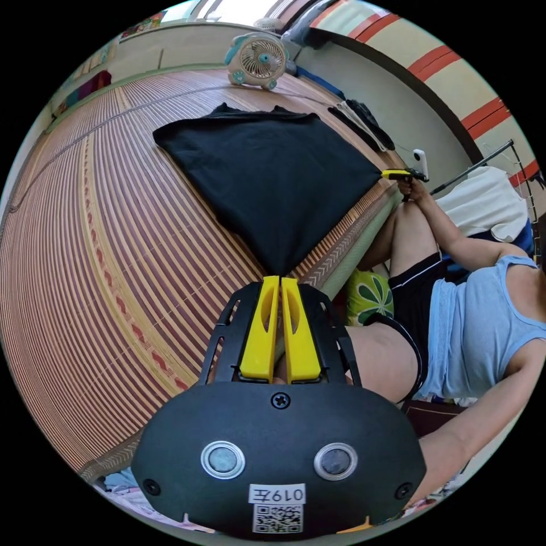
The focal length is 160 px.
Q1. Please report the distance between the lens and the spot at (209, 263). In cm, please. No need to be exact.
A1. Its depth is about 22 cm.

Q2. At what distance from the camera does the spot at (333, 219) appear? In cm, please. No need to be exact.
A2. That's 35 cm.

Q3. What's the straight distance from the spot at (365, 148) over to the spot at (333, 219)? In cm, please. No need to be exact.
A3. The distance is about 79 cm.

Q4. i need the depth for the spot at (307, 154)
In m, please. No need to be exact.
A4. 0.37 m.

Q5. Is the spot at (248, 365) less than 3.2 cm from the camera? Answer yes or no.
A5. No

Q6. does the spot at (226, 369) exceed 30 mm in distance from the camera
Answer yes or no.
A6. Yes

